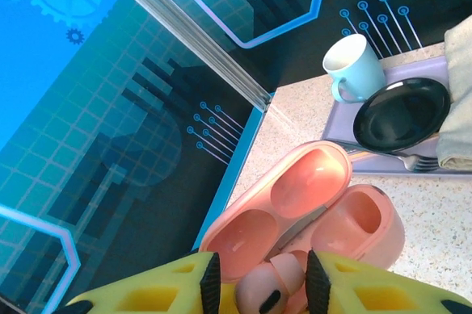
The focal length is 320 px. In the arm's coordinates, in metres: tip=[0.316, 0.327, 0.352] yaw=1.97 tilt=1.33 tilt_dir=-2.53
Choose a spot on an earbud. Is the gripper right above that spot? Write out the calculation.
Earbud: pixel (267, 298)
Where the gripper would land: (264, 268)
Offset right in the image ≈ 0.000 m
Offset up in the image ≈ -0.009 m
Image right, in the arm's axes = (cos(yaw), sin(yaw)) = (cos(1.97), sin(1.97)) = (-0.389, 0.921)
Image up, in the arm's axes = (-sin(yaw), cos(yaw)) = (-0.921, -0.389)
Move = offset right * image right + offset up * image up = 0.000 * (-0.389, 0.921) + (-0.009) * (-0.921, -0.389) = (0.008, 0.004) m
Target = tip + move = (0.316, 0.327) + (0.008, 0.004) = (0.324, 0.331) m
Length of the move = sqrt(0.008^2 + 0.004^2) = 0.009 m
Lined up (within 0.02 m)? 0.009 < 0.02, so yes
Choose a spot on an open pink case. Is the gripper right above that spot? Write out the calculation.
Open pink case: pixel (312, 171)
Where the gripper would land: (264, 268)
Offset right in the image ≈ 0.020 m
Offset up in the image ≈ 0.027 m
Image right, in the arm's axes = (cos(yaw), sin(yaw)) = (cos(1.97), sin(1.97)) = (-0.389, 0.921)
Image up, in the arm's axes = (-sin(yaw), cos(yaw)) = (-0.921, -0.389)
Move = offset right * image right + offset up * image up = 0.020 * (-0.389, 0.921) + 0.027 * (-0.921, -0.389) = (-0.033, 0.008) m
Target = tip + move = (0.316, 0.327) + (-0.033, 0.008) = (0.283, 0.335) m
Length of the move = sqrt((-0.033)^2 + 0.008^2) = 0.034 m
Lined up (within 0.02 m)? 0.034 >= 0.02, so no
